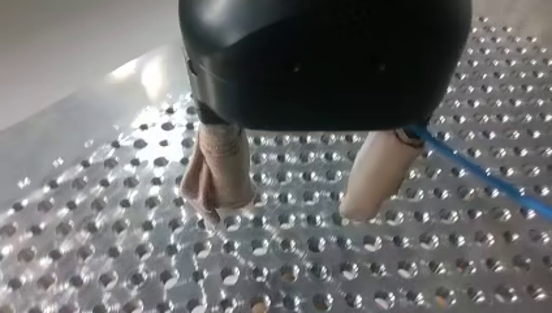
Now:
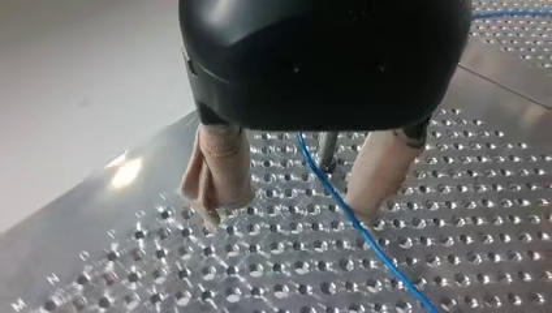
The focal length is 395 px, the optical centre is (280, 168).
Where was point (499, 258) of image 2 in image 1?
[525, 153]
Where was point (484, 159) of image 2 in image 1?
[513, 64]
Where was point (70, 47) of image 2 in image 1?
out of view
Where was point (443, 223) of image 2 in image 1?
[463, 121]
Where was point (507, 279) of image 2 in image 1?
[533, 173]
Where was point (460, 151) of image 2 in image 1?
[486, 57]
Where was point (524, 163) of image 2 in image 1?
out of view
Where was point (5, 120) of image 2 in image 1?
[23, 36]
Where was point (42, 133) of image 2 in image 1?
[56, 46]
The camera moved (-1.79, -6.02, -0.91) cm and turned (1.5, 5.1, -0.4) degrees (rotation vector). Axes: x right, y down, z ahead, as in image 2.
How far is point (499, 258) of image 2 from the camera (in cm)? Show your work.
Match in image 1: (525, 153)
Lens distortion: small
Corrected for the turn = (525, 153) rotated by (-1.5, -5.1, 0.4) degrees = (479, 165)
Shift in y = 165 − 258 = -93 px
Pixels from centre = 165 − 168 = -3 px
Depth = (focal length × move down − pixels from centre × move ahead) / shift = (395 × (-6.02) − (-3) × (-0.91)) / (-93) = (-2377.9 − 2.73) / (-93) = -2380.63 / (-93) = 25.6 cm
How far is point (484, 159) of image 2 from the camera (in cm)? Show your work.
Match in image 1: (513, 64)
Lens distortion: small
Corrected for the turn = (513, 64) rotated by (-1.5, -5.1, 0.4) degrees = (467, 81)
Shift in y = 81 − 159 = -78 px
Pixels from centre = 81 − 168 = -87 px
Depth = (focal length × move down − pixels from centre × move ahead) / shift = (395 × (-6.02) − (-87) × (-0.91)) / (-78) = (-2377.9 − 79.17) / (-78) = -2457.07 / (-78) = 31.5 cm
